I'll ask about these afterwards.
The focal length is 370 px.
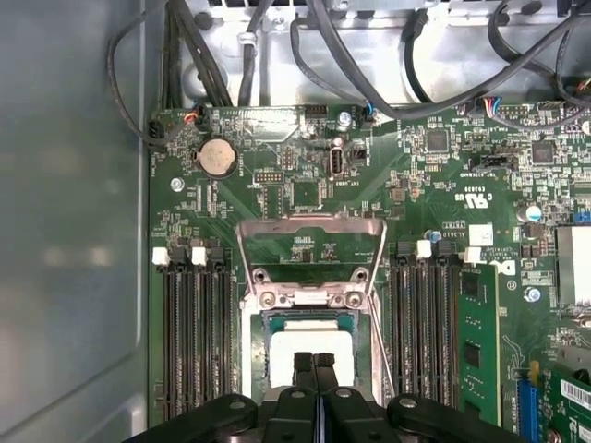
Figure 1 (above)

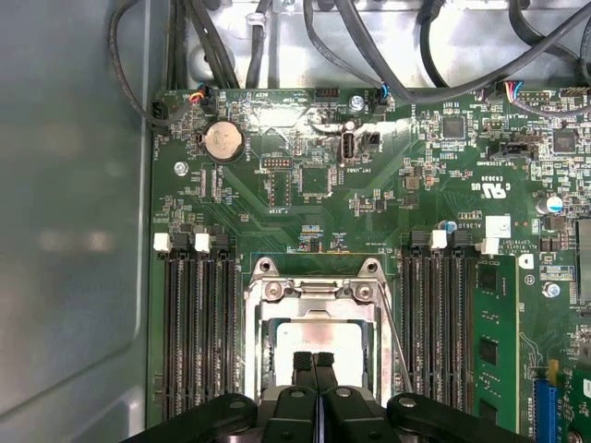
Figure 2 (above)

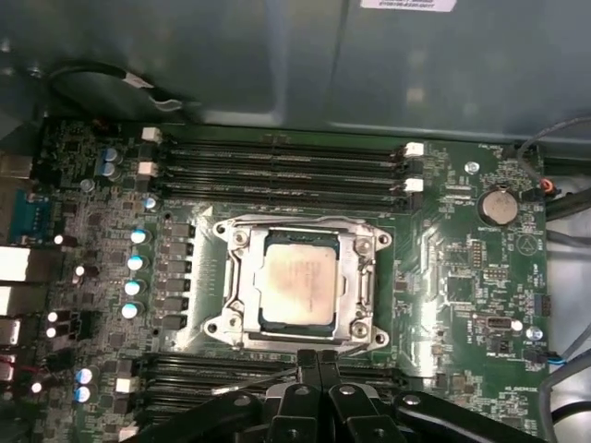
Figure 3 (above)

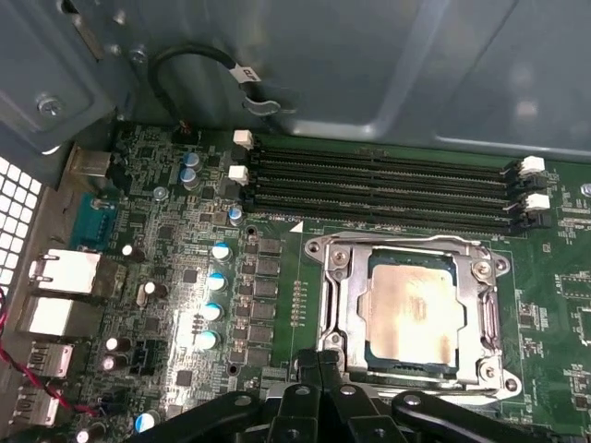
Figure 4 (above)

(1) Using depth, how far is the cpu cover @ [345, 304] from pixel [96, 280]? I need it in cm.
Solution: 10.8
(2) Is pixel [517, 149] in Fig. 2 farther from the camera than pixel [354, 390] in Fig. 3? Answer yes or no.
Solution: yes
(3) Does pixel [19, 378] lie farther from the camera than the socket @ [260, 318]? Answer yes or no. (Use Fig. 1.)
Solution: no
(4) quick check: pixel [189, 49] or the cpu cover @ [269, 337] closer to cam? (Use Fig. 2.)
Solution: cpu cover @ [269, 337]
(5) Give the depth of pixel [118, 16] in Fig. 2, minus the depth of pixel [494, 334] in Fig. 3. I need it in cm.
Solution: -4.3
